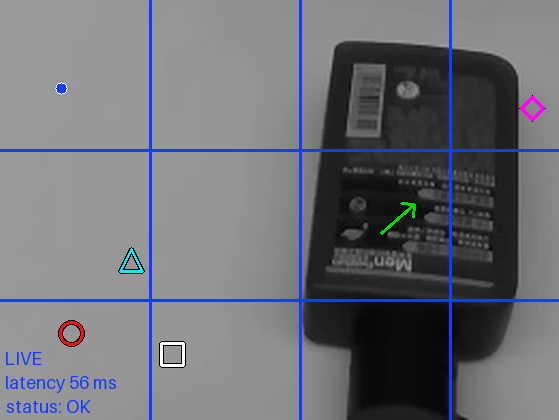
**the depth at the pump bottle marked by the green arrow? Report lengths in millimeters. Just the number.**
402

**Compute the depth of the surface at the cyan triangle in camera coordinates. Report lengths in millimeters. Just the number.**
430

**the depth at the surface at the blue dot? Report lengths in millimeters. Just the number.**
470

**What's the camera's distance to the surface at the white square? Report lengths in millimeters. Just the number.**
410

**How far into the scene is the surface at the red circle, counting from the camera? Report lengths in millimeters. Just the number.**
414

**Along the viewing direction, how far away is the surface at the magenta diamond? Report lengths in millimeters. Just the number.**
468

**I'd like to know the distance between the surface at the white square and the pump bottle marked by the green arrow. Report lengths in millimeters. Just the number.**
89

